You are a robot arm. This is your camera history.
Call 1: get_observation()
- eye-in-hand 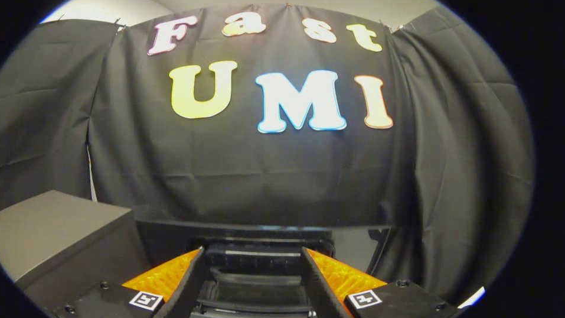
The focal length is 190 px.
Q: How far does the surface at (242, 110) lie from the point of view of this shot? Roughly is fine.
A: 76 centimetres.
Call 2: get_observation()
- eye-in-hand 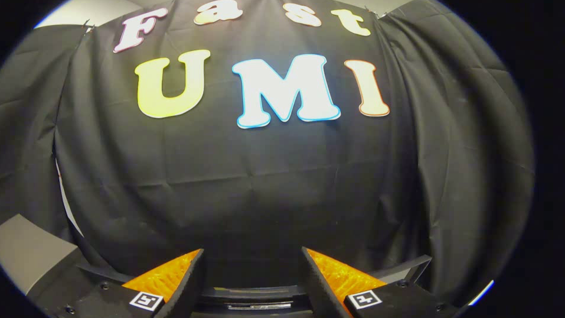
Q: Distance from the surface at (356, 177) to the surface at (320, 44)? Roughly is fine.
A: My estimate is 64 centimetres.
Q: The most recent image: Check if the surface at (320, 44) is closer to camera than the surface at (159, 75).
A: No.
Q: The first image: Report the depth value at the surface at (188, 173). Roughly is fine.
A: 74 centimetres.
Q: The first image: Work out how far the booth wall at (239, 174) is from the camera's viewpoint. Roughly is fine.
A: I'd say 75 centimetres.
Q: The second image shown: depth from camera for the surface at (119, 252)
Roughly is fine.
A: It's about 53 centimetres away.
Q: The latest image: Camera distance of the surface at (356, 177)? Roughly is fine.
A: Close to 69 centimetres.
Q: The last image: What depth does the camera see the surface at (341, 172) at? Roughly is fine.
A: Close to 67 centimetres.
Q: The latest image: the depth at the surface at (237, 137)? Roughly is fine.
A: It's roughly 63 centimetres from the lens.
